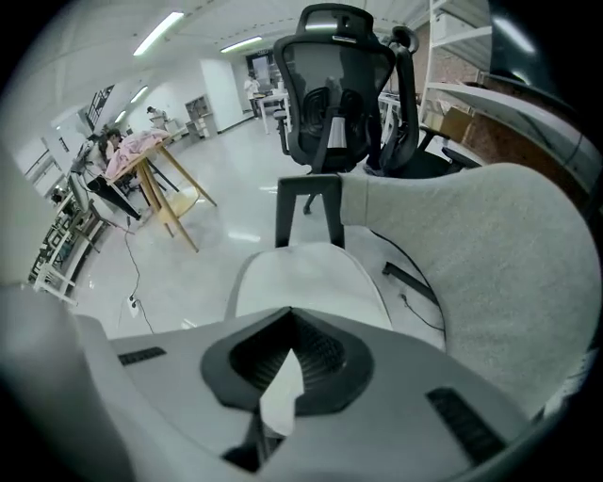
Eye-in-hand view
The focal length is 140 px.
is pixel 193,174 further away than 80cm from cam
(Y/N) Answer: Y
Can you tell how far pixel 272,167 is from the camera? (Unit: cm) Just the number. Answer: 162.8
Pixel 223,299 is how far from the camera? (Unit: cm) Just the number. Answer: 76.0
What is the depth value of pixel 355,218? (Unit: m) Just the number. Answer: 0.271
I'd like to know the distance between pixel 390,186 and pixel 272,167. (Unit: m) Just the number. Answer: 1.698
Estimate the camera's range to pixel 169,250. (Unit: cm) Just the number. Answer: 100.7
